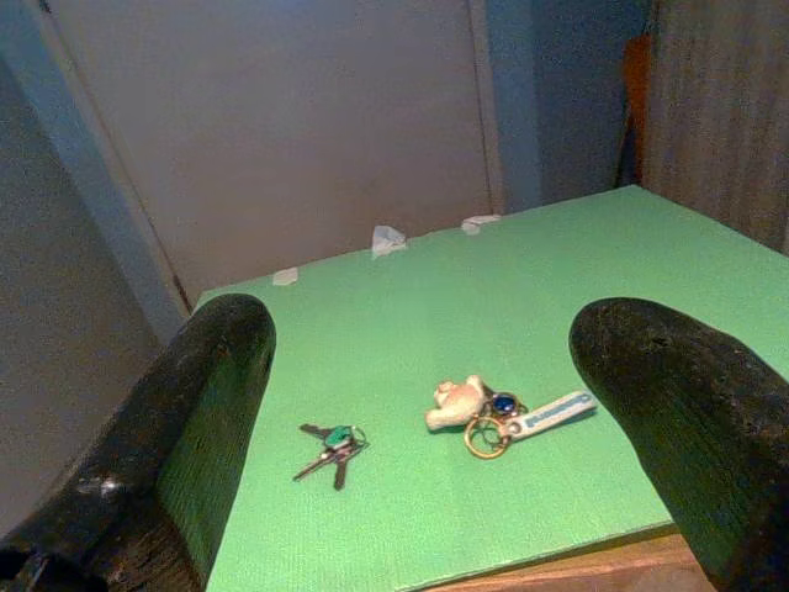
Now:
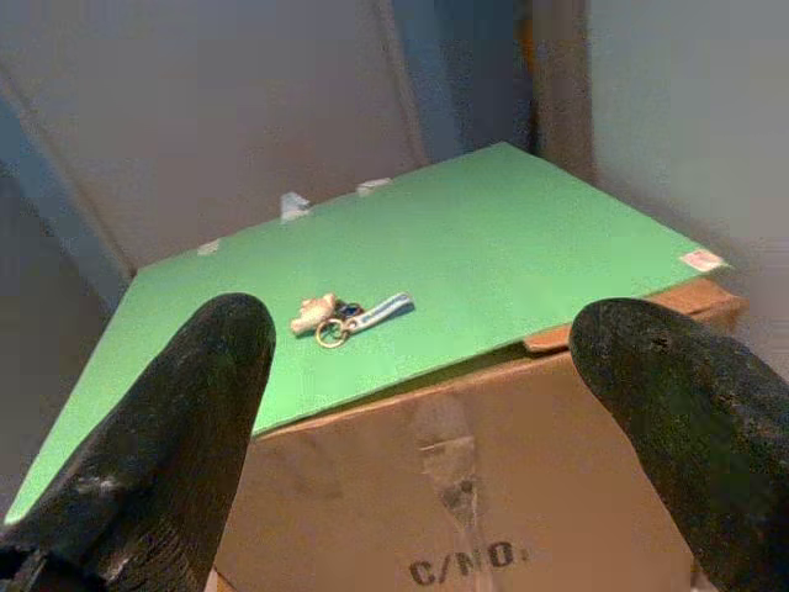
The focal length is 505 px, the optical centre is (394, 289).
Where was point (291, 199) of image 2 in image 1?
[384, 231]
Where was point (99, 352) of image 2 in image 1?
hidden
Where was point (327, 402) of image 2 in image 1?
[500, 554]
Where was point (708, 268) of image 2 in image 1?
out of view
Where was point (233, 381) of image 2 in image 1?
on the gripper
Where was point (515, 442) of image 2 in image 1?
out of view
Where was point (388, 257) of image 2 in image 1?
[532, 325]
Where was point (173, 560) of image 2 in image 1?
on the gripper
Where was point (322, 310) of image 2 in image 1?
[472, 402]
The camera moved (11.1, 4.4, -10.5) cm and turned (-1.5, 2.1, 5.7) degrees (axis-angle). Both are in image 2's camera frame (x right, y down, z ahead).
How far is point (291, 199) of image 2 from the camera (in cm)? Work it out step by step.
Same point in image 1: (384, 231)
Lens distortion: small
Without the rotation = (384, 231) rotated by (1.5, -2.1, -5.7) degrees = (359, 220)
Shift in x = 359 - 291 = 68 px
Pixels from centre = 359 - 394 = -35 px
Depth = (focal length · move right - pixels from centre · move ahead) / shift = (505 · 11.1 - (-35) · (-10.5)) / 68 = (5605.5 - 367.5) / 68 = 5238 / 68 = 77.0 cm
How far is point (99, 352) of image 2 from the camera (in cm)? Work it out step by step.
Same point in image 1: hidden, so can't triangulate
Depth ≈ 56.2 cm
